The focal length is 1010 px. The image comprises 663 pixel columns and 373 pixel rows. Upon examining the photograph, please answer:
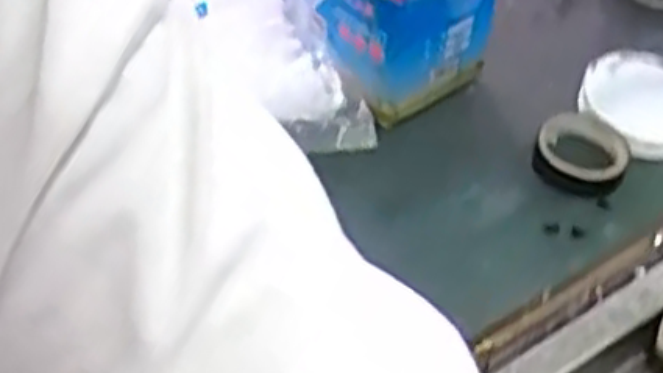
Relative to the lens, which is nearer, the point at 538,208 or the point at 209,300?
the point at 209,300

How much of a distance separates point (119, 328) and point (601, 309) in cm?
39.6

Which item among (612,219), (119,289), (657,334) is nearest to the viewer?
(119,289)

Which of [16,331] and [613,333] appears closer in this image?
[16,331]

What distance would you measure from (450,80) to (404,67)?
51 mm

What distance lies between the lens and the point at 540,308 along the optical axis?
22.29 inches

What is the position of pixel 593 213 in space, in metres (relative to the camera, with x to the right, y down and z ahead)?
(0.160, 0.016, 0.610)

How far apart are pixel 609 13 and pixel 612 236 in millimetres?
204

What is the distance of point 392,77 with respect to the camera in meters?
0.617

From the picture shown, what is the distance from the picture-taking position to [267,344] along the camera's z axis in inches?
8.83

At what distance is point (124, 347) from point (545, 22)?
56.6cm

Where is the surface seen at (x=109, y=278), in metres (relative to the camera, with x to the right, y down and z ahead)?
(-0.048, 0.020, 0.222)

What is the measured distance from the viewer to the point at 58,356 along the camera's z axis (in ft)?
0.760

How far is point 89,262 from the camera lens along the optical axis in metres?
0.222

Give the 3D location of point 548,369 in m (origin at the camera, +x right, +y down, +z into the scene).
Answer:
(0.113, 0.095, 0.523)

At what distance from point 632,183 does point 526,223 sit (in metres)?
0.074

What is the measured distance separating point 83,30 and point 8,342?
0.242 feet

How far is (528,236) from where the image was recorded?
1.978ft

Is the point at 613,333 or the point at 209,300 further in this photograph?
the point at 613,333

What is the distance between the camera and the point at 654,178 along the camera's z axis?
0.631 meters

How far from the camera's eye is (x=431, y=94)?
0.657 m

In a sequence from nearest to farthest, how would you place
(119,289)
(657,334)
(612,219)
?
(119,289), (657,334), (612,219)

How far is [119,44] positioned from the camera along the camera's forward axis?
0.224m
